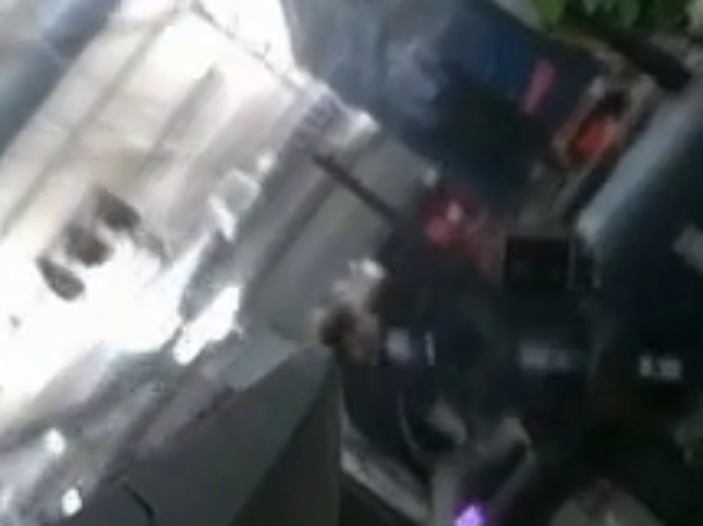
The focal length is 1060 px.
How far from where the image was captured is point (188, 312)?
470.5 centimetres

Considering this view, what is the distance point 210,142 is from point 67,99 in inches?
24.44

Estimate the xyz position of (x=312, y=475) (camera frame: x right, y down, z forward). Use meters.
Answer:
(-0.003, 0.017, 0.088)

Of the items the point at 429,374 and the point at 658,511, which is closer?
the point at 429,374

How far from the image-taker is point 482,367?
1.972ft

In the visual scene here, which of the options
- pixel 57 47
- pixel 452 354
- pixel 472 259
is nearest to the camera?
pixel 452 354

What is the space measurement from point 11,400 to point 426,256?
4239 millimetres

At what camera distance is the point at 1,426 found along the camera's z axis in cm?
463.3

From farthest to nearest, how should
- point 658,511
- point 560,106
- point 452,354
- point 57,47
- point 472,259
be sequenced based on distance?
point 57,47, point 560,106, point 658,511, point 472,259, point 452,354

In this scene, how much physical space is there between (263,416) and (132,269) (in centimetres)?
466.9

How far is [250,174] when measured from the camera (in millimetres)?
4694

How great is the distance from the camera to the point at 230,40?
15.167 feet

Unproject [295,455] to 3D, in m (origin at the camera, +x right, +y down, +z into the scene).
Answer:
(-0.004, 0.015, 0.083)

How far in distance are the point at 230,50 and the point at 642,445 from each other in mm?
4076

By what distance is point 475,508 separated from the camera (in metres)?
1.161

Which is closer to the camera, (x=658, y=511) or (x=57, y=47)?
(x=658, y=511)

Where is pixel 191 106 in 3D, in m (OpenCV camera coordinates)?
(-0.685, -0.683, 4.634)

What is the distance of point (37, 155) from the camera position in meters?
4.546

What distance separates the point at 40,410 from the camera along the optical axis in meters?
4.650

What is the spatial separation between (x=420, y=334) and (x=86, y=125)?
13.701 feet

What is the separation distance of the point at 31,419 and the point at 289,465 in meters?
4.811

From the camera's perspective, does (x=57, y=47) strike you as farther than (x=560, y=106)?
Yes

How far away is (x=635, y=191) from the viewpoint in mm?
1196
